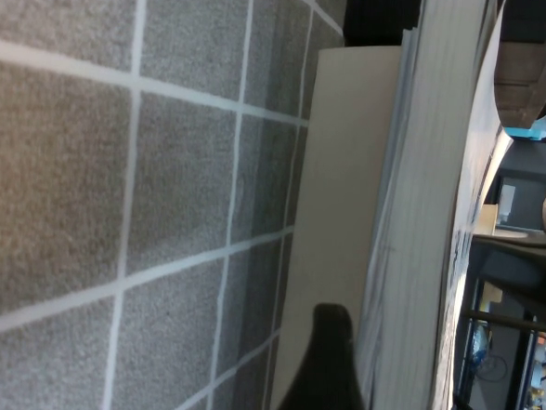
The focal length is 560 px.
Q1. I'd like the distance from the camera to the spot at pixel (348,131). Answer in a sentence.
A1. The spot at pixel (348,131) appears at a camera distance of 201mm.

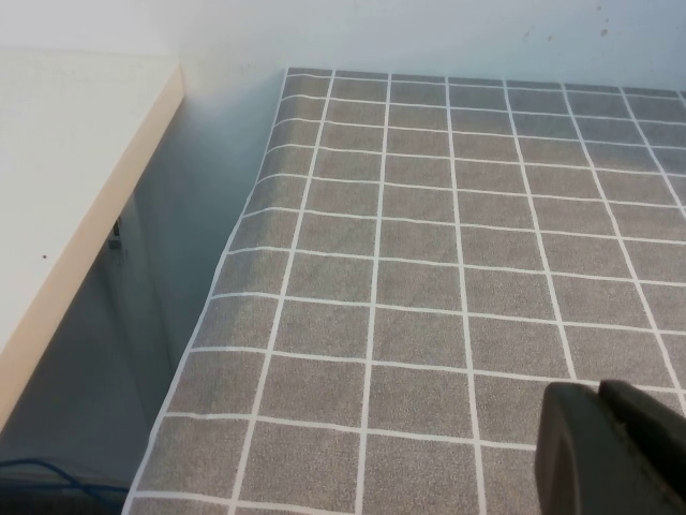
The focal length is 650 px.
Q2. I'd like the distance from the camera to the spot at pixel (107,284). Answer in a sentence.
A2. The spot at pixel (107,284) appears at a camera distance of 677mm.

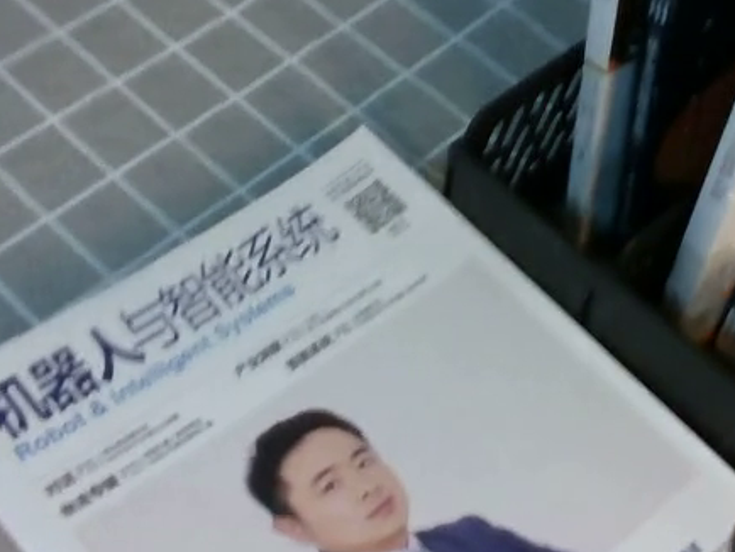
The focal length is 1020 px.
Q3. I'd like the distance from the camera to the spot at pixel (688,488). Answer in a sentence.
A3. The spot at pixel (688,488) appears at a camera distance of 381mm.

